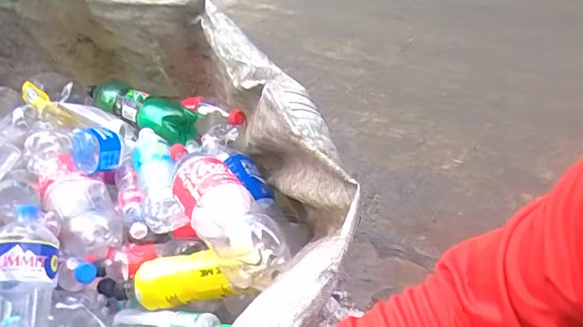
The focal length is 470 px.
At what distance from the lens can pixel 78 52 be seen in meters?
1.041

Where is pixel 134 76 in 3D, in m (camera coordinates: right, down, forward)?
(-0.369, -0.205, 1.113)

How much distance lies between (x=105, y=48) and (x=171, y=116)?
10.14 inches

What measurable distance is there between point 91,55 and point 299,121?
0.605 m

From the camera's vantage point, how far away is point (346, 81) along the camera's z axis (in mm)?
2236

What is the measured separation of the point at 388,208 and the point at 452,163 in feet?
1.107

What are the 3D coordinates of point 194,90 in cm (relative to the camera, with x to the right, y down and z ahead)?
(-22.1, -16.6, 108.4)

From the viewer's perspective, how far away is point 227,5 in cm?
254.3

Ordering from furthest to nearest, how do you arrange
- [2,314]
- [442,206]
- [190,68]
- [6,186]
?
[442,206] > [190,68] > [6,186] > [2,314]

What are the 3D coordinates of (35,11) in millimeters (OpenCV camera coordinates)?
(-499, -297, 924)

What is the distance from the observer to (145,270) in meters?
0.740

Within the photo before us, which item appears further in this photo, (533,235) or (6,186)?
(6,186)

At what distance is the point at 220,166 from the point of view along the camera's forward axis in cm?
74.8

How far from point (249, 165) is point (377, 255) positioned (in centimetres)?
71.0

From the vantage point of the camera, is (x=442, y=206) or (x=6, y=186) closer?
(x=6, y=186)

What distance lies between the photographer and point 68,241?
80.0cm

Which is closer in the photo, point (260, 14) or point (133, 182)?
point (133, 182)

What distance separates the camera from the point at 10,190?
2.603ft

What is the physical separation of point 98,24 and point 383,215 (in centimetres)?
101.4

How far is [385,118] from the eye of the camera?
201.2 centimetres

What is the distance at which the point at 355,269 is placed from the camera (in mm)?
1383

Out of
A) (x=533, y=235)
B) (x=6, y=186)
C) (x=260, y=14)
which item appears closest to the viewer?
(x=533, y=235)

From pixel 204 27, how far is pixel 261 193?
339mm
